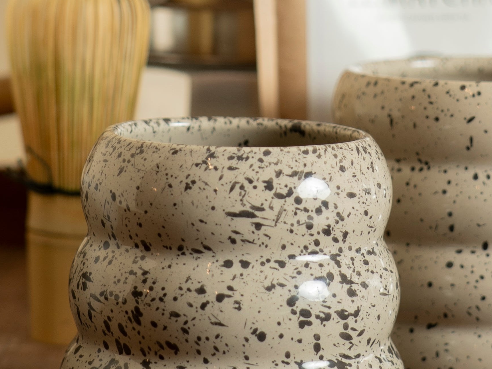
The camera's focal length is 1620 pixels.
nearer item, the speckled ceramic cup at column 234, row 258 vs the bamboo matcha whisk ... speckled ceramic cup
range the bamboo matcha whisk at column 69, row 115 to the speckled ceramic cup at column 234, row 258 (mm) ... 126
